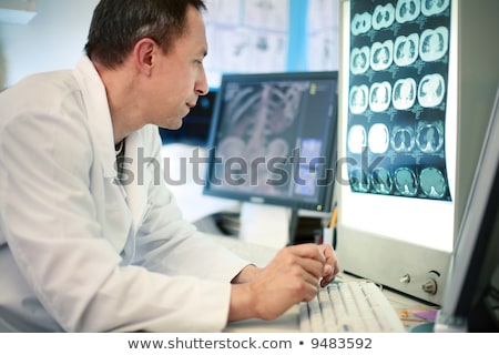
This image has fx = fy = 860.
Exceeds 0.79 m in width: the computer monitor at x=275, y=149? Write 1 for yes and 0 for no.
0
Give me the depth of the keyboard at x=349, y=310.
approximately 1.50 m
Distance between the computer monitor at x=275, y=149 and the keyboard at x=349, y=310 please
approximately 0.81 m
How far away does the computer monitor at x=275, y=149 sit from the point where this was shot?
approximately 2.24 m
